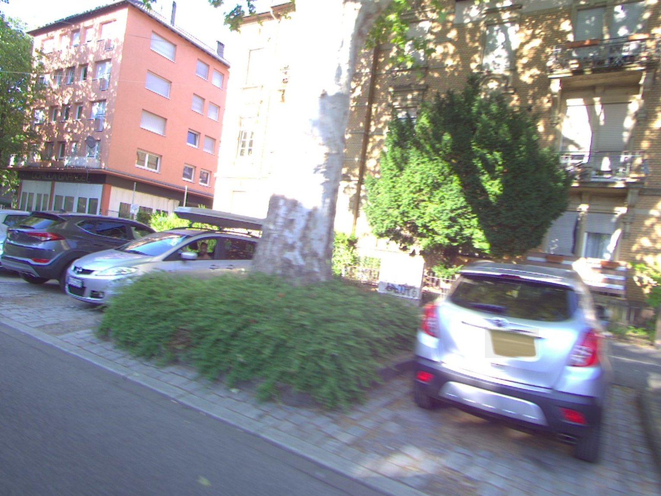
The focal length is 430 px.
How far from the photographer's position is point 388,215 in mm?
13581

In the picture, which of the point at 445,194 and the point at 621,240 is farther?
the point at 621,240

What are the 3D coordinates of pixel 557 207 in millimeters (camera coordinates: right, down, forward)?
(6230, -1071, 11570)

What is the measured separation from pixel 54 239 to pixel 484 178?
10.5 m

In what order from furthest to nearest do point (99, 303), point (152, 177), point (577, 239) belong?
point (152, 177) → point (577, 239) → point (99, 303)

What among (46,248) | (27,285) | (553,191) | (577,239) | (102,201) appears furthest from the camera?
(102,201)

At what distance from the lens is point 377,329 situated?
18.2ft

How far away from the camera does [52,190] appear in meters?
34.3

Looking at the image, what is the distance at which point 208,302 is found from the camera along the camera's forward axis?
5083mm

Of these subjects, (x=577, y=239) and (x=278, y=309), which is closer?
(x=278, y=309)

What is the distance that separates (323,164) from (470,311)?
3159 millimetres

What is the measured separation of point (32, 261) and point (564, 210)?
1382 centimetres

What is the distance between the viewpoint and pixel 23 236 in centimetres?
846

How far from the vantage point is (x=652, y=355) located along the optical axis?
9553 millimetres

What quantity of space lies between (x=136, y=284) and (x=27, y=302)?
10.7 ft

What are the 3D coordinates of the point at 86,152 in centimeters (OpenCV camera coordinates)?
(-1668, -632, 2989)

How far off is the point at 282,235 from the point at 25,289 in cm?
645

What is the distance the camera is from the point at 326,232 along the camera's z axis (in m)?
6.36

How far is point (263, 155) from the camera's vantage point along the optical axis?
2250 centimetres

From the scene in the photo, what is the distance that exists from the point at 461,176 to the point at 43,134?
3595cm

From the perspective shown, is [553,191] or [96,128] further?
[96,128]

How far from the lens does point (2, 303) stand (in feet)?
24.0

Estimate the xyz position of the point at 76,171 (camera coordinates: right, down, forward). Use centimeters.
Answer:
(-1775, -517, 3054)
